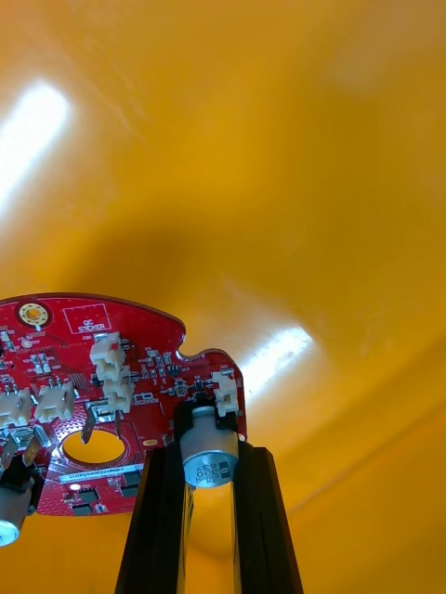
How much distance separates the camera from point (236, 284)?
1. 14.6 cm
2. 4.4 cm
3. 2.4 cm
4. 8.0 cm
1
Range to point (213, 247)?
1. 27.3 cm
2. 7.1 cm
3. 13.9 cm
3
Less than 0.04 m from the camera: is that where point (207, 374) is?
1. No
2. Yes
1
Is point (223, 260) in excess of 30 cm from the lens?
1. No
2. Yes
1
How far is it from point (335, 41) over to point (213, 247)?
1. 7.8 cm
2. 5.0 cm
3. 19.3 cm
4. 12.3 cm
1
